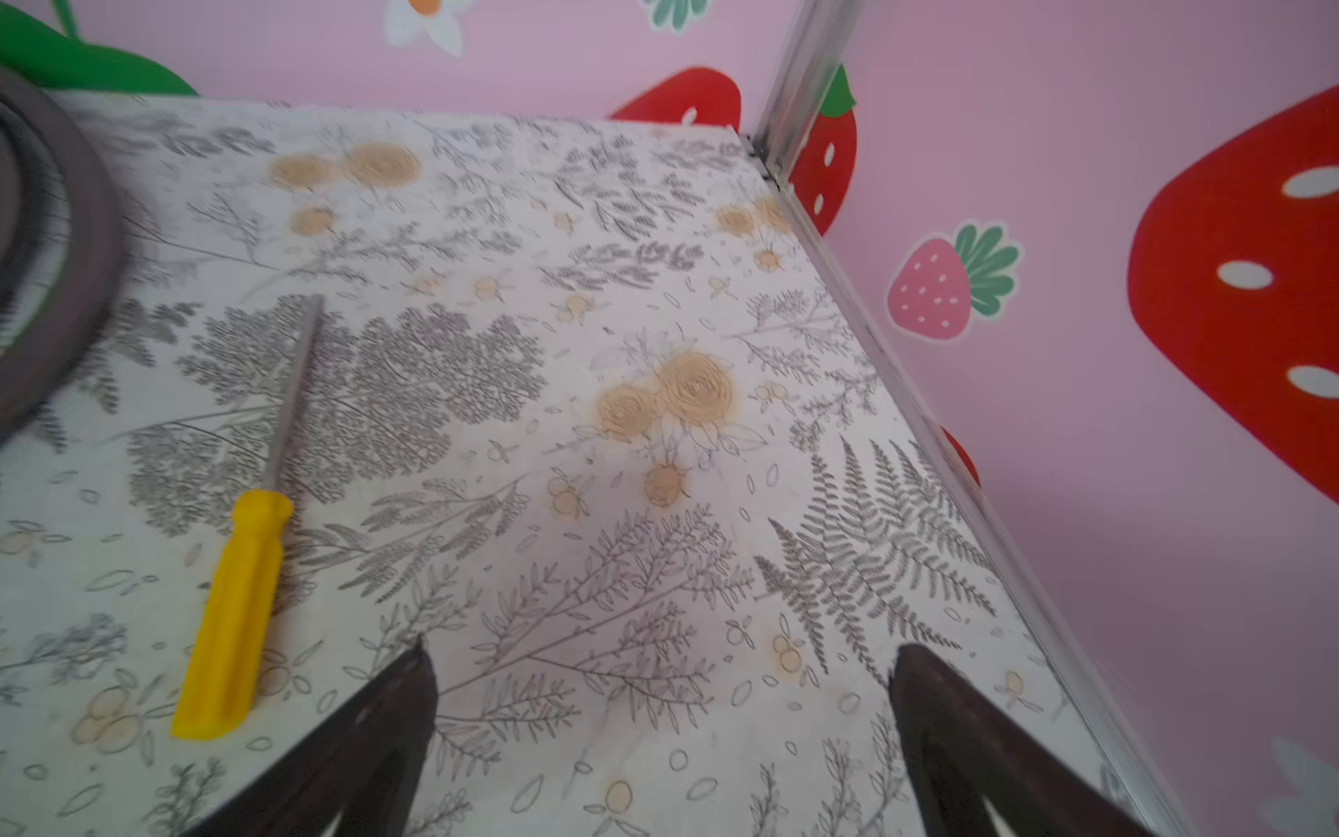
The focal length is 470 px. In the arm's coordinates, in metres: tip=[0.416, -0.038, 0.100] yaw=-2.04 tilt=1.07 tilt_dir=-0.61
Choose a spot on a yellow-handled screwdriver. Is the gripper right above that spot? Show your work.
Yellow-handled screwdriver: pixel (231, 615)
Spot straight below the gripper: (595, 714)
Gap right in the picture ~ -0.121 m
Gap up in the picture ~ 0.022 m
Picture right, in the arm's axes = (cos(yaw), sin(yaw)) = (cos(-2.04), sin(-2.04)) = (-0.452, -0.892)
Picture up, in the arm's axes = (-sin(yaw), cos(yaw)) = (0.892, -0.452)
Move = gap right * picture right + gap up * picture up = -0.121 * (-0.452, -0.892) + 0.022 * (0.892, -0.452) = (0.074, 0.098) m
New position = tip + move = (0.416, -0.038) + (0.074, 0.098) = (0.490, 0.060) m
Length of the move = sqrt(0.074**2 + 0.098**2) = 0.123 m
Lined up (within 0.02 m)? 0.123 >= 0.02, so no
